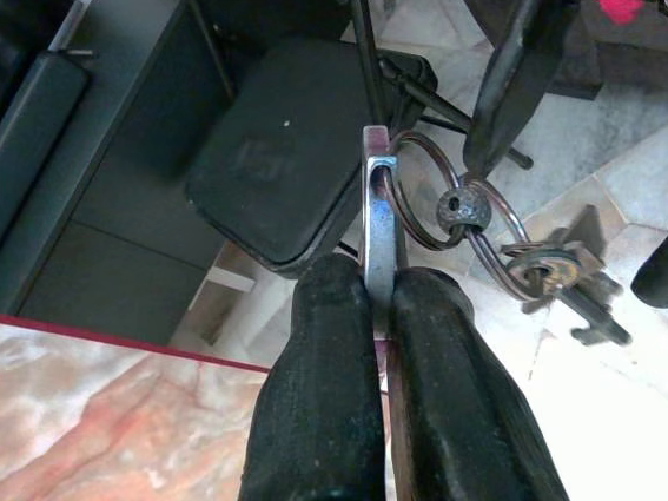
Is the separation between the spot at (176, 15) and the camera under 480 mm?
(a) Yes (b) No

b

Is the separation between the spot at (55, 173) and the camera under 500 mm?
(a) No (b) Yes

a

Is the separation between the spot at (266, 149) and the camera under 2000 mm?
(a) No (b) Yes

b

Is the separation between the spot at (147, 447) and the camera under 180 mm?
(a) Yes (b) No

b

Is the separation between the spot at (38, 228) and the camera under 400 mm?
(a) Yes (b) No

b

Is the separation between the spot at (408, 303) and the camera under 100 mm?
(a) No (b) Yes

b

